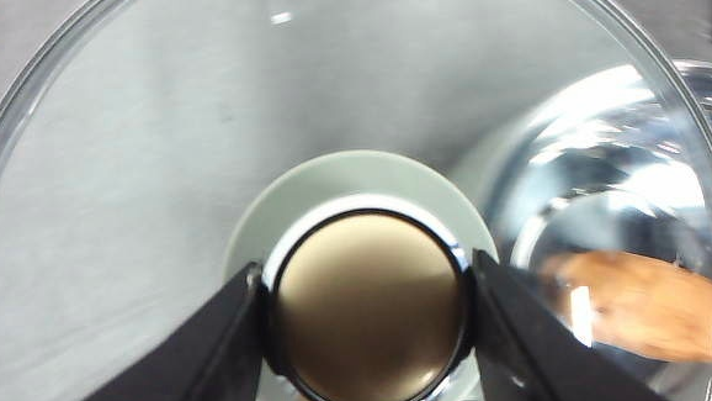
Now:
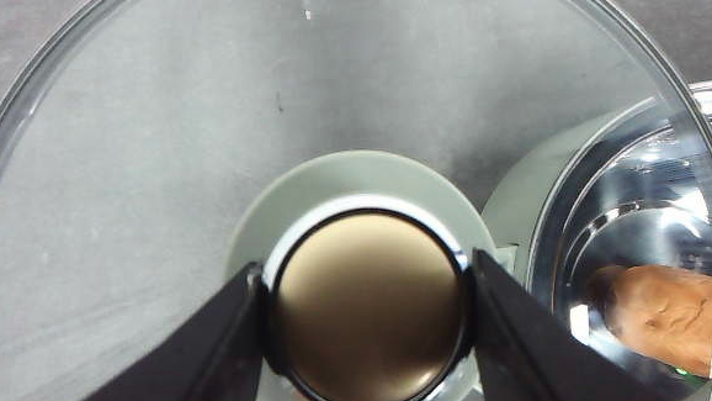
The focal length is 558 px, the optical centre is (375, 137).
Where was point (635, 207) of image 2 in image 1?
[580, 194]
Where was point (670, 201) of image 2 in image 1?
[614, 185]
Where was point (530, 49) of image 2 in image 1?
[473, 43]
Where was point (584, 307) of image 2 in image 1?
hidden
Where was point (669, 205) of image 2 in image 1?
[613, 189]
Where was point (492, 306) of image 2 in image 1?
on the gripper
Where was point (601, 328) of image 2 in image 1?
hidden
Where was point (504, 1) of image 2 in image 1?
out of view
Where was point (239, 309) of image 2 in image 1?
on the gripper
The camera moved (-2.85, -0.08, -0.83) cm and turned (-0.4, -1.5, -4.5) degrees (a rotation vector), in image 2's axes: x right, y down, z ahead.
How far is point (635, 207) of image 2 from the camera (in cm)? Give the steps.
Match in image 1: (580, 194)
Lens distortion: small
Without the rotation = (580, 194) rotated by (0.4, 1.5, 4.5) degrees = (592, 207)
Parallax in x = 592 − 635 = -43 px
Pixels from centre = 592 − 375 = 217 px
Depth = (focal length × move right − pixels from centre × move ahead) ÷ parallax = (558 × (-2.85) − 217 × (-0.83)) ÷ (-43) = (-1590.3 − (-180.11)) ÷ (-43) = -1410.19 ÷ (-43) = 32.8 cm
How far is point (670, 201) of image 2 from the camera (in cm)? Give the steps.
Match in image 1: (614, 185)
Lens distortion: small
Without the rotation = (614, 185) rotated by (0.4, 1.5, 4.5) degrees = (627, 201)
Parallax in x = 627 − 670 = -43 px
Pixels from centre = 627 − 375 = 252 px
Depth = (focal length × move right − pixels from centre × move ahead) ÷ parallax = (558 × (-2.85) − 252 × (-0.83)) ÷ (-43) = (-1590.3 − (-209.16)) ÷ (-43) = -1381.14 ÷ (-43) = 32.1 cm
